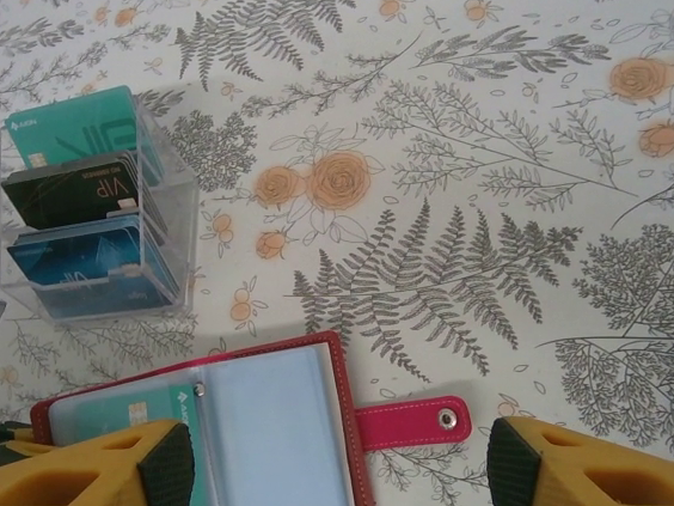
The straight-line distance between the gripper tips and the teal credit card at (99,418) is 198 millimetres.
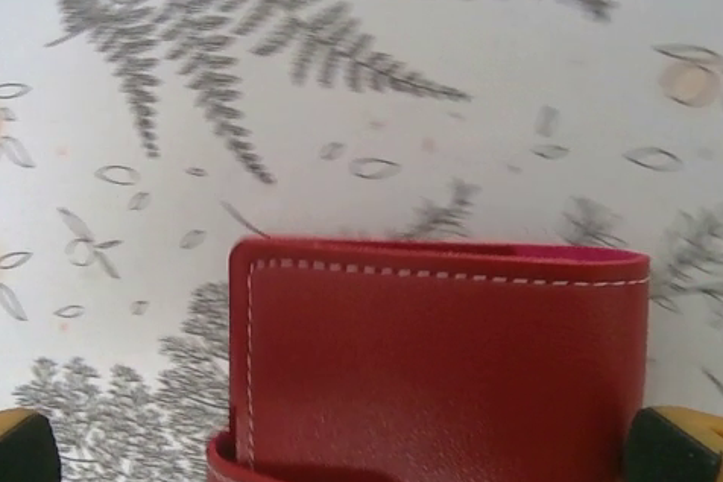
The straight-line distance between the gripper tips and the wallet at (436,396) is 16 millimetres.
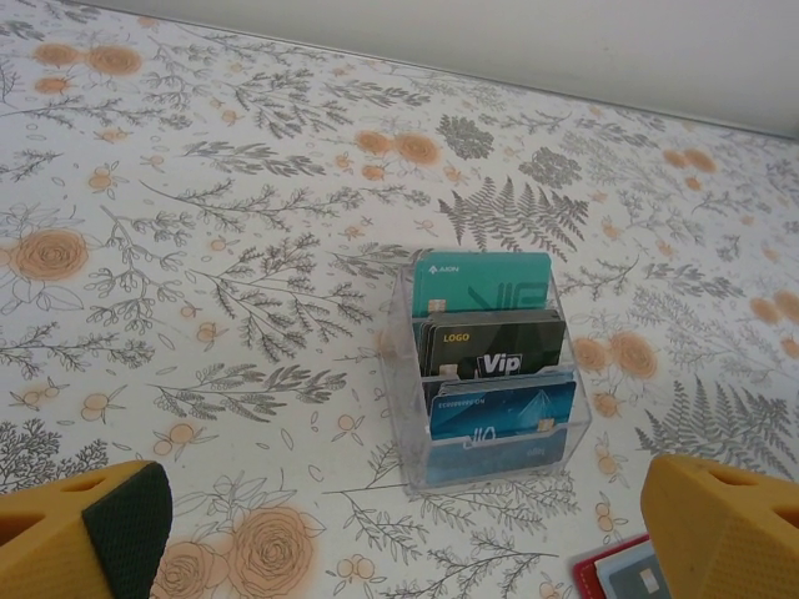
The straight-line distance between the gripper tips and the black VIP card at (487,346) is 195 millimetres.
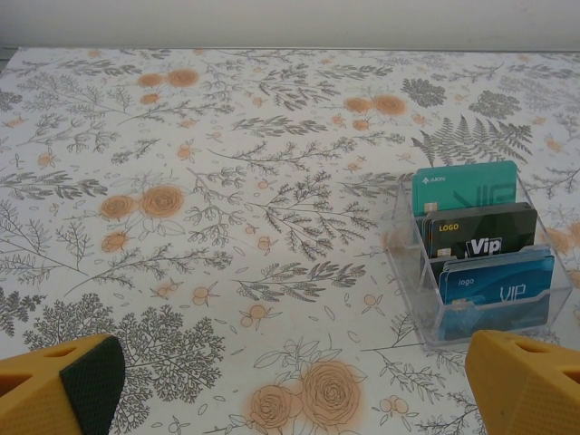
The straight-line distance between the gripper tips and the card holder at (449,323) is 202 millimetres.
